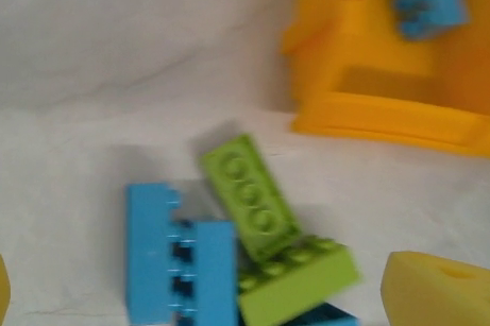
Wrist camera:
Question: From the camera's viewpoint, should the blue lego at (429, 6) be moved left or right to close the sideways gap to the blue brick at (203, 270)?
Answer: left

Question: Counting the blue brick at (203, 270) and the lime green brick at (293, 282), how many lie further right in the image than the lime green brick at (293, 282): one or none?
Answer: none

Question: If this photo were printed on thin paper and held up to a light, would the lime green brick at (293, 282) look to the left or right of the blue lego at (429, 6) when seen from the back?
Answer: right

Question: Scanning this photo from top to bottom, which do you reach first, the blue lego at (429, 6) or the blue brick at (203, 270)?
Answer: the blue lego

